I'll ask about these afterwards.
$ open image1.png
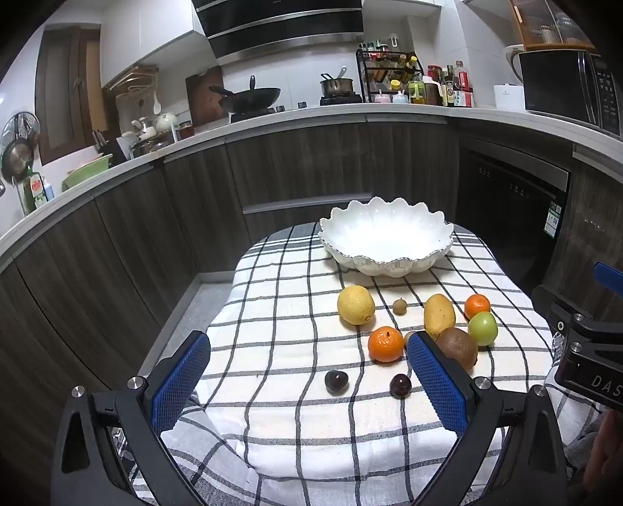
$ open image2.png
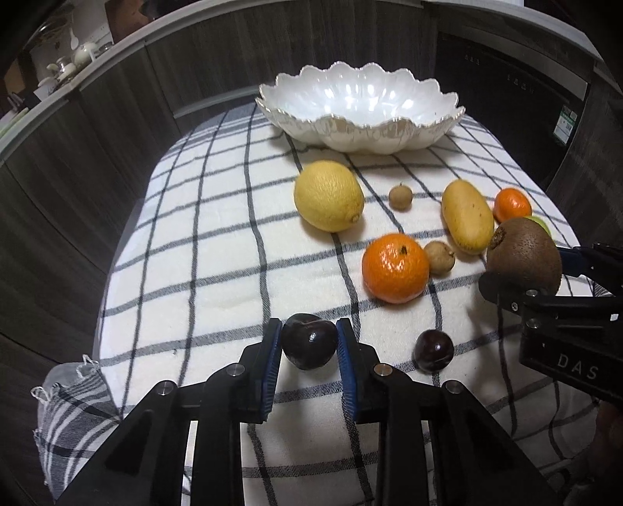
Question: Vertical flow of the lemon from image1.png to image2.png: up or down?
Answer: up

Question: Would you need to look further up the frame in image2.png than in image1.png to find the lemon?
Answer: yes

